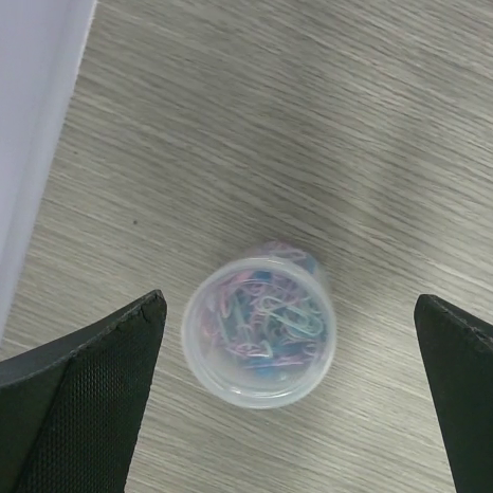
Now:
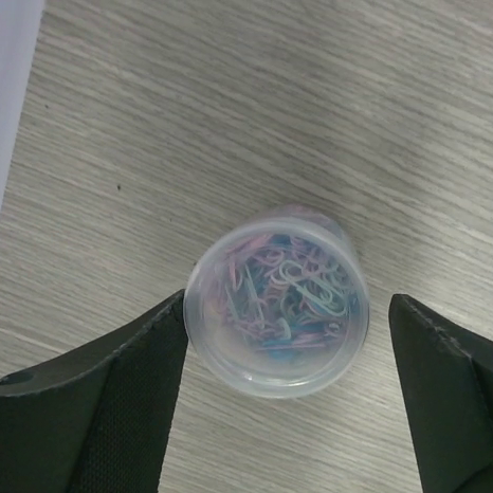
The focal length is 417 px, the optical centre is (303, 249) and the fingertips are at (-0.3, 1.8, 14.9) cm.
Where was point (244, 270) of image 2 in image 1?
[233, 299]
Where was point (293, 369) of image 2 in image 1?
[276, 384]
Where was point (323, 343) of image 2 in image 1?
[300, 361]
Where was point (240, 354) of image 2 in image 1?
[231, 372]
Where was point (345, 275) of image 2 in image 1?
[317, 304]
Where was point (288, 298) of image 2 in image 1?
[270, 323]
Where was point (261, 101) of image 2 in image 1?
[260, 152]
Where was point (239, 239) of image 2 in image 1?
[228, 274]
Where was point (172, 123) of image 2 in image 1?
[184, 169]
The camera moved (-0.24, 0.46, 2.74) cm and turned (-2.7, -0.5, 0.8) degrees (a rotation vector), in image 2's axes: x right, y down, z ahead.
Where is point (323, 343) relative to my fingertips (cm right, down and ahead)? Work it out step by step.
In image 1: (300, 361)
Lens distortion: too large to triangulate
Depth by eye ≈ 13.8 cm
Right of the camera = (x - centre x) × depth / focal length = (323 - 303) × 13.8 / 417 = 0.7 cm
Down from the camera = (y - centre y) × depth / focal length = (343 - 249) × 13.8 / 417 = 3.1 cm
From the fingertips = (right, down, depth) - fingertips = (0.7, 3.1, 13.8) - (-0.3, 1.8, 14.9) = (1.0, 1.3, -1.1) cm
Between the fingers? yes
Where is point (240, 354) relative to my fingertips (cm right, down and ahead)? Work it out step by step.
In image 1: (231, 372)
Lens distortion: small
Corrected for the turn = (231, 372) rotated by (2.7, 0.5, -0.8) degrees = (237, 352)
Shift in x = 237 - 240 = -3 px, too small to triangulate
Depth by eye ≈ 14.0 cm
Right of the camera = (x - centre x) × depth / focal length = (240 - 303) × 14.0 / 417 = -2.1 cm
Down from the camera = (y - centre y) × depth / focal length = (354 - 249) × 14.0 / 417 = 3.5 cm
From the fingertips = (right, down, depth) - fingertips = (-2.1, 3.5, 14.0) - (-0.3, 1.8, 14.9) = (-1.8, 1.7, -0.9) cm
Between the fingers? yes
